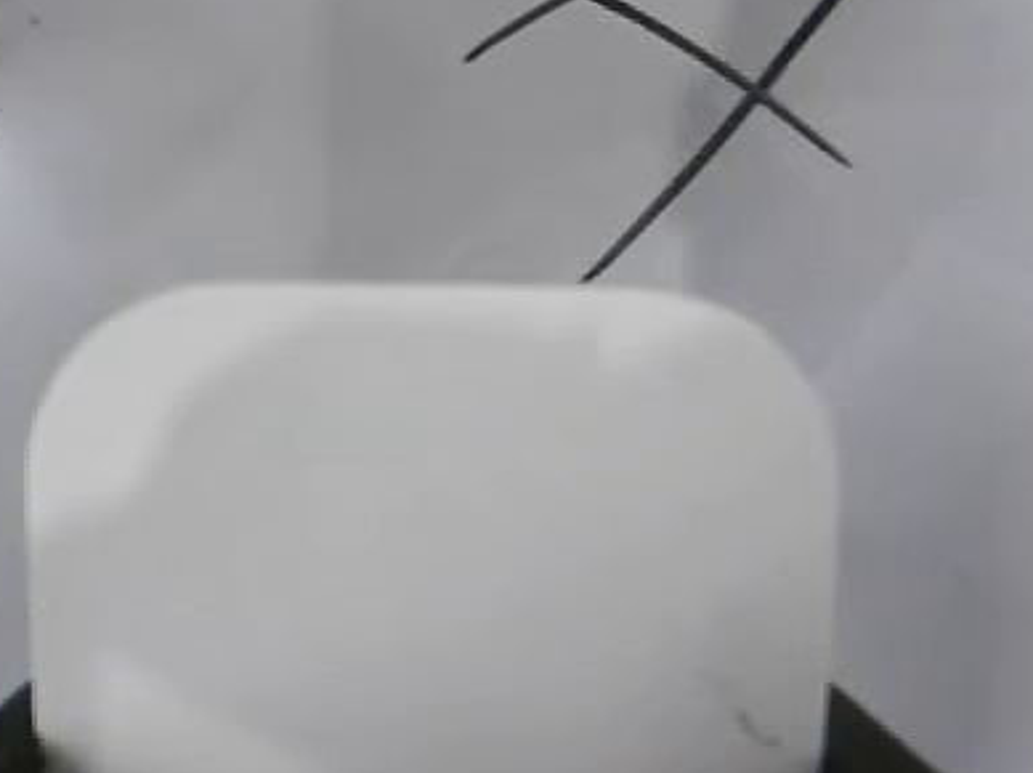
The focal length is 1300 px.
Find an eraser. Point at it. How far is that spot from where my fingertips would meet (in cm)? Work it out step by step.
Where the fingertips would meet: pixel (421, 758), depth: about 12.1 cm
Eraser: pixel (428, 638), depth: about 10.1 cm
Forward = object depth - fingertip depth = 10.1 - 12.1 = -2.0 cm
Right of the fingertips: about 0.1 cm
Down from the fingertips: about -1.4 cm
Straight-line distance = sqrt(forward^2 + right^2 + down^2) = sqrt((-2.0)^2 + 0.1^2 + (-1.4)^2) = 2.4 cm
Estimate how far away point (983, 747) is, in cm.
23.9
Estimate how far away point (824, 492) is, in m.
0.10
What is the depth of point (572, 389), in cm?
9.9
